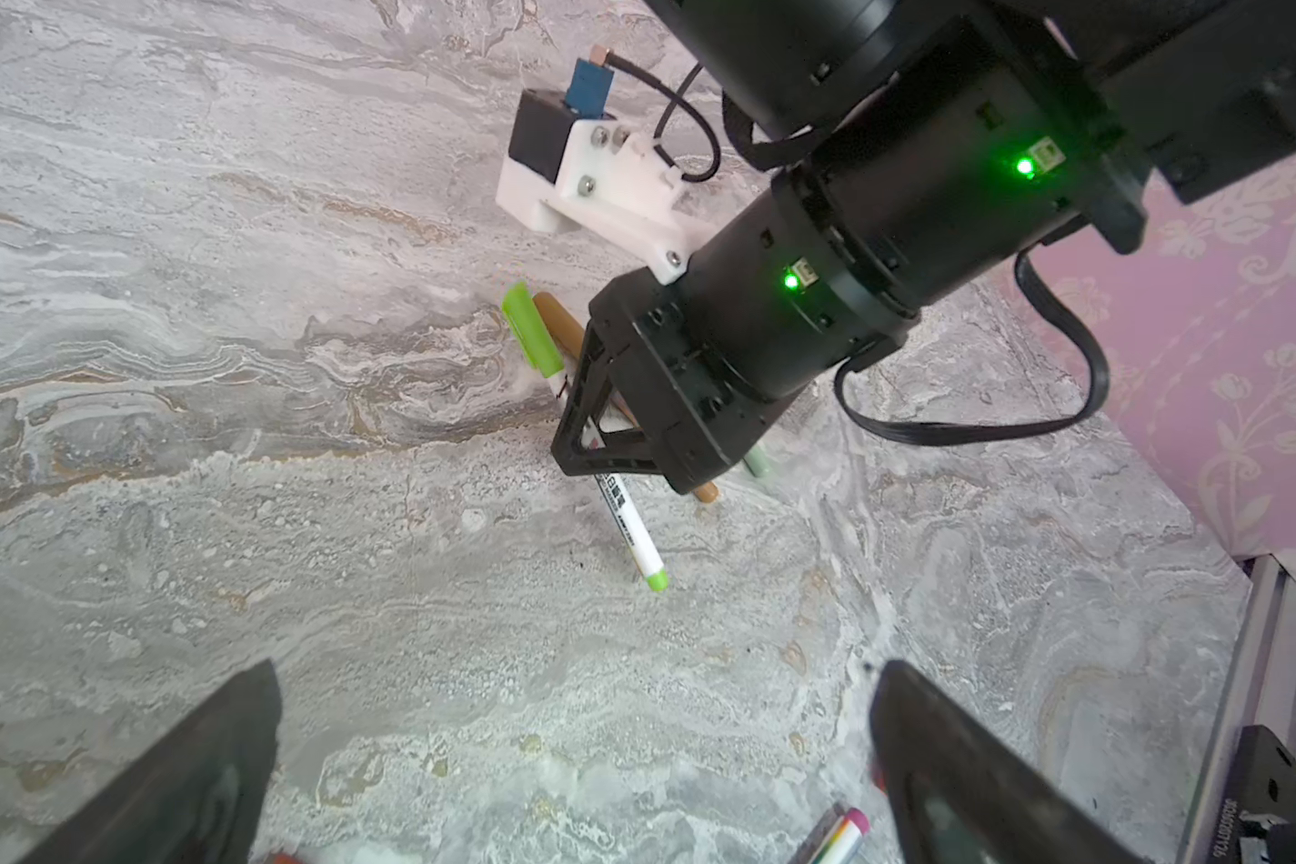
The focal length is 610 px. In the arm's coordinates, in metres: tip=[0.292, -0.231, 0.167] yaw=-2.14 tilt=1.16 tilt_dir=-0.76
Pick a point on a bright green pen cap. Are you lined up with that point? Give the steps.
Bright green pen cap: pixel (518, 305)
Spot straight below the gripper: (393, 777)
Gap right in the image ≈ 0.022 m
Gap up in the image ≈ 0.179 m
Image right, in the arm's axes = (cos(yaw), sin(yaw)) = (cos(-2.14), sin(-2.14)) = (-0.539, -0.842)
Image up, in the arm's axes = (-sin(yaw), cos(yaw)) = (0.842, -0.539)
Move = gap right * image right + gap up * image up = 0.022 * (-0.539, -0.842) + 0.179 * (0.842, -0.539) = (0.139, -0.115) m
Target = tip + move = (0.292, -0.231) + (0.139, -0.115) = (0.431, -0.346) m
Distance to move = sqrt(0.139^2 + (-0.115)^2) = 0.180 m
Lined up (within 0.02 m)? 0.180 >= 0.02, so no
